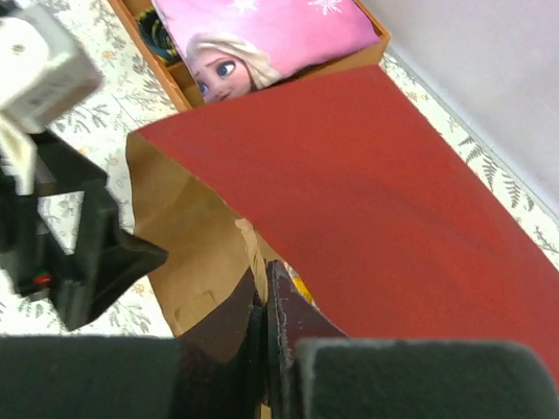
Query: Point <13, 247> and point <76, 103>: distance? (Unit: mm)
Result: 85 mm
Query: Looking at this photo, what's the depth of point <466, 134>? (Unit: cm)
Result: 51.1 cm
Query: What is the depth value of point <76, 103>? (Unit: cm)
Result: 18.6 cm
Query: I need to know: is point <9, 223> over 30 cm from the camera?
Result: No
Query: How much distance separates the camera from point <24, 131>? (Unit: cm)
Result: 17.5 cm
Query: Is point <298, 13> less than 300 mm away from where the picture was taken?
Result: No
